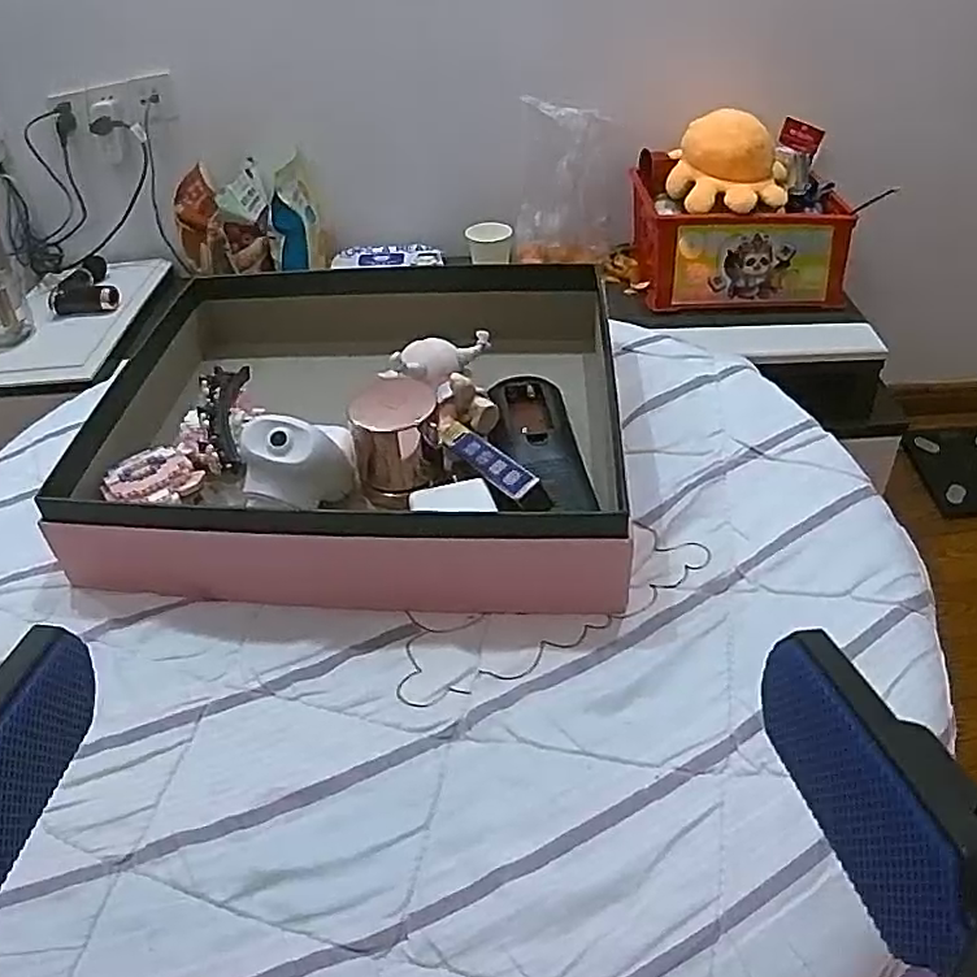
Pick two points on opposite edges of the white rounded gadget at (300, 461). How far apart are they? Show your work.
Physical size ≈ 5.3 cm
Edges: (243, 461), (350, 461)
Size in pixels = 350 - 243 = 107 px
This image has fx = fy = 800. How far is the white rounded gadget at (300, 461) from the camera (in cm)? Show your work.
Depth = focal length * physical size / size in pixels = 800 * 5.3 / 107 = 39.6 cm
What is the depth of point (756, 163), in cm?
108.5
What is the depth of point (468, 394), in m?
0.432
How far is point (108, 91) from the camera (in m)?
1.257
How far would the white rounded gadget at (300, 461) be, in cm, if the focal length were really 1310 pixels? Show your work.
Depth = focal length * physical size / size in pixels = 1310 * 5.3 / 107 = 64.9 cm
